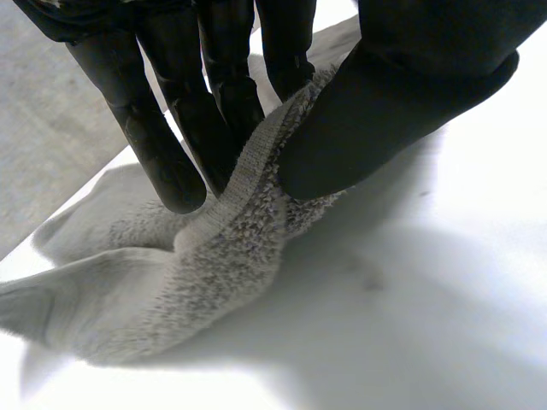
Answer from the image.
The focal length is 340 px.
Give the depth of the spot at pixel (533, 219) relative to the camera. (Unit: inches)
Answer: 5 inches
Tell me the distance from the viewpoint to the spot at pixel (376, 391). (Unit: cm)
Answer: 12 centimeters
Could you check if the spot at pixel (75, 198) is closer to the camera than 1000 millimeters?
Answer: yes
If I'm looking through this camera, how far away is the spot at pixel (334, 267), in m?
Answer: 0.17 meters
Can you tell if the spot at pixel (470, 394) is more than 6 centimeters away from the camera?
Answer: yes
